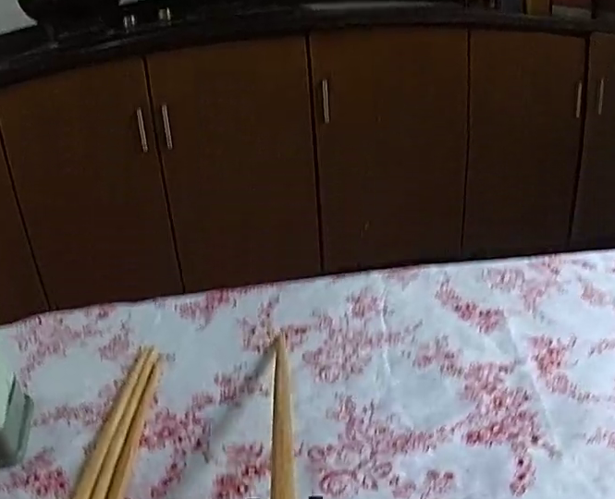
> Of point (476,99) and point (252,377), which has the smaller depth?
Point (252,377) is nearer.
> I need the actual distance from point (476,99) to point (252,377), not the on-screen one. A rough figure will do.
Roughly 1.3 m.
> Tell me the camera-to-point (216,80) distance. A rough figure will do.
Looks like 1.3 m.
